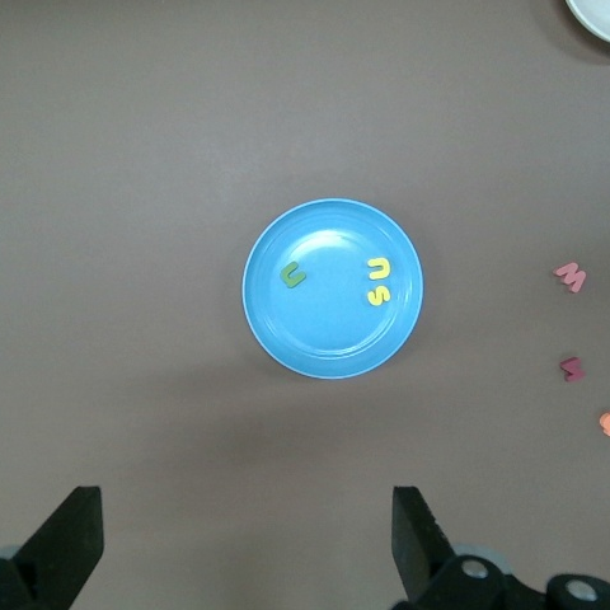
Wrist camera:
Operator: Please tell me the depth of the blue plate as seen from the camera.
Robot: Around 554 mm.
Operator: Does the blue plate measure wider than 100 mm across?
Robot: Yep.
